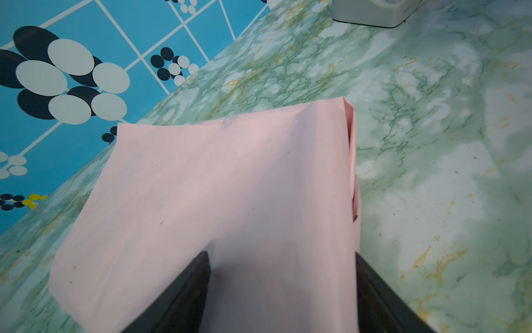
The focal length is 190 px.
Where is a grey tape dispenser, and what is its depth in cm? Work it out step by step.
Position in the image: (371, 11)
Edge pixels: (331, 14), (411, 14)
Span in the image = 411 - 331 = 80 px
Actual span ≈ 11.5 cm
Distance from the camera = focal length × actual span / span in the image = 190 × 11.5 / 80 = 27.3 cm
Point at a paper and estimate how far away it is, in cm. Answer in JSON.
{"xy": [230, 173], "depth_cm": 12.2}
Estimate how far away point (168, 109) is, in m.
0.367
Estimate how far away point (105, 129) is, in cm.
40.4
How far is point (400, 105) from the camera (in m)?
0.188
